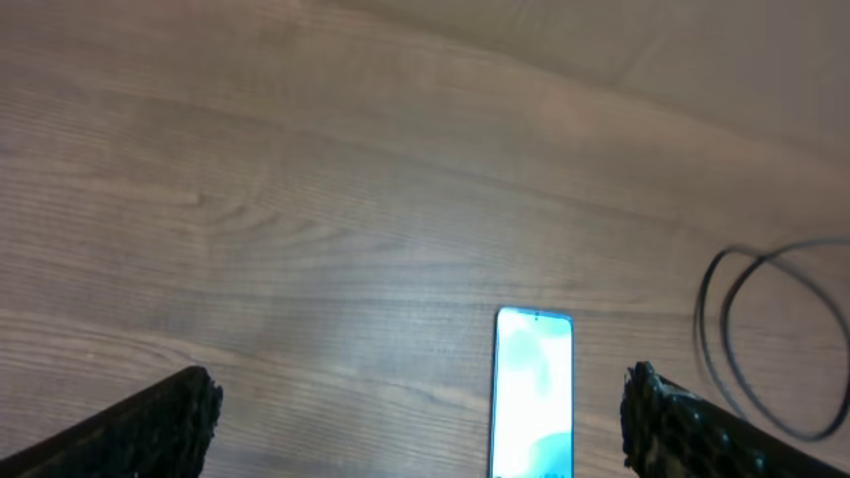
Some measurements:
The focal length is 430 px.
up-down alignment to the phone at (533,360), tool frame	199 millimeters down.
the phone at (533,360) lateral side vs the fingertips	Right.
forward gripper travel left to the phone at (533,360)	233 millimeters.
